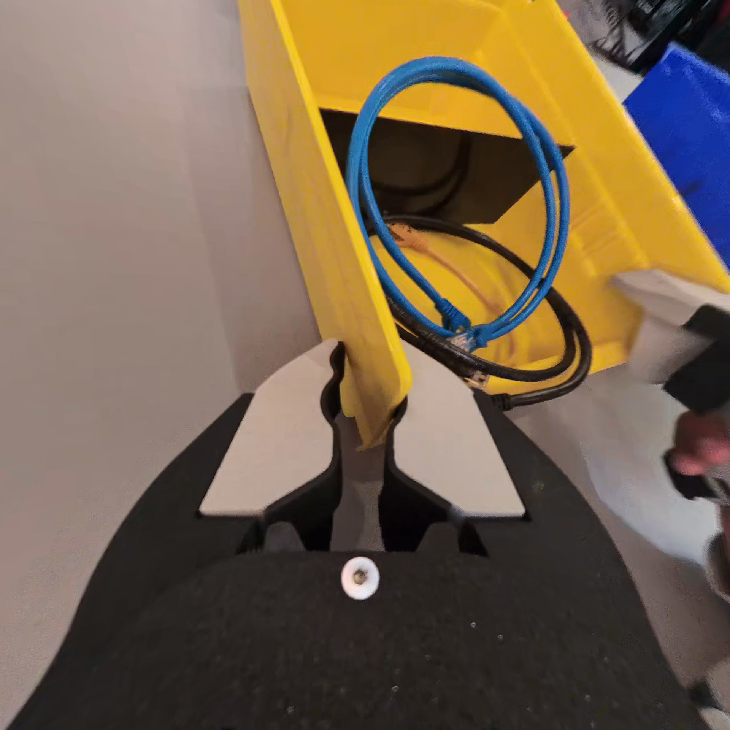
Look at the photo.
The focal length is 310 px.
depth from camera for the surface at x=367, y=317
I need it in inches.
Somewhere near 3.9 in.
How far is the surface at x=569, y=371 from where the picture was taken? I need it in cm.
18.4 cm from the camera.
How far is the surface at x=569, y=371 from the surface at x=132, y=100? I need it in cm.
About 32.5 cm apart.
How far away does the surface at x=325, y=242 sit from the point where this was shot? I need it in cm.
Its depth is about 12.4 cm.
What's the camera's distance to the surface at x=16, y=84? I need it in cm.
The depth is 17.6 cm.
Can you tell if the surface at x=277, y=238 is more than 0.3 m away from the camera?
no
